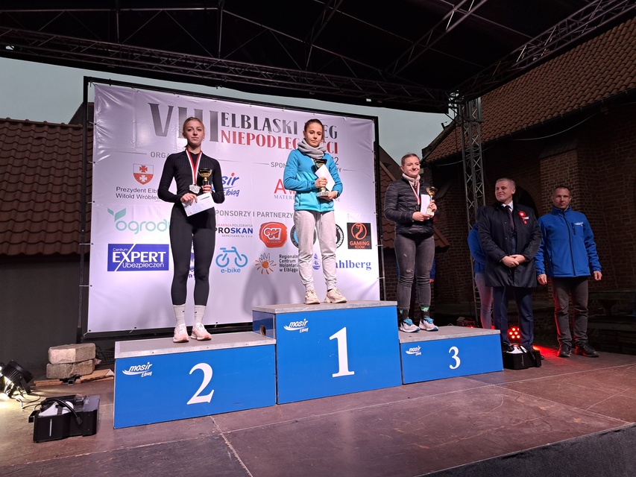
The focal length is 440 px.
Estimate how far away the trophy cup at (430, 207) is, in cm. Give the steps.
Endpoints: (431, 186), (431, 216)
True span ~ 27.9 cm
Apparent span = 216 - 186 = 30 px
Distance = focal length * true span / apparent span = 440 * 27.9 / 30 = 409.2 cm
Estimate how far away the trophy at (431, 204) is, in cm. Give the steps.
Endpoints: (431, 186), (431, 216)
True span ~ 27.7 cm
Apparent span = 216 - 186 = 30 px
Distance = focal length * true span / apparent span = 440 * 27.7 / 30 = 406.3 cm
